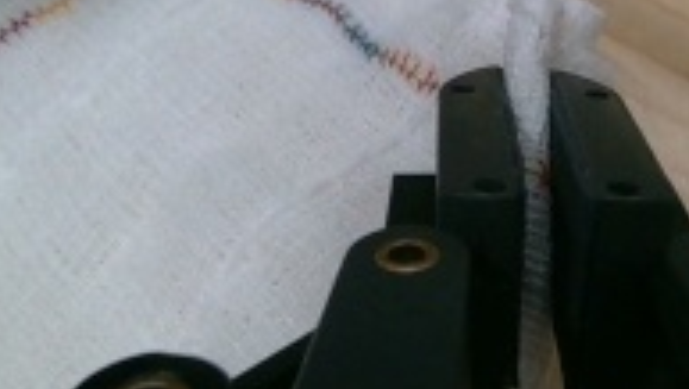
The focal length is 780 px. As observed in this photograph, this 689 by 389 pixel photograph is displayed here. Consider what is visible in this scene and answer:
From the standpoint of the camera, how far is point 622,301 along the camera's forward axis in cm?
7.4

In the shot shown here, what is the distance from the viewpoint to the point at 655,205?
0.070 m

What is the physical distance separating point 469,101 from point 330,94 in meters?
0.033

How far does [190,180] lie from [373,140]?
0.085 feet

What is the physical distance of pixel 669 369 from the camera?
0.071 metres

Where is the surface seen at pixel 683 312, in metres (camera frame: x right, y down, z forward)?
(0.029, 0.010, 0.064)

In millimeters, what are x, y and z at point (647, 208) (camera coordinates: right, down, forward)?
(29, 1, 70)

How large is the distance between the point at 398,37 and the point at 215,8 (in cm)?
3.3

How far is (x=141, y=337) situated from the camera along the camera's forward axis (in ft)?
0.337

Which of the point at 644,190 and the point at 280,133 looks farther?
the point at 280,133

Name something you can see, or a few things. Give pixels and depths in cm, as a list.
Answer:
- cloth (62, 165): 12.0 cm

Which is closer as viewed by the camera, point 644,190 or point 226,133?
point 644,190

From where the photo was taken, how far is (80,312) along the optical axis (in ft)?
0.347

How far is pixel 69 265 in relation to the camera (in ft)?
0.357

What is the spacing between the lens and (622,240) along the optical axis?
7.2 centimetres

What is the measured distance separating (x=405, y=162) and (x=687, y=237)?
0.045 m

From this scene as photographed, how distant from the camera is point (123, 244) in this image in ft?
0.357
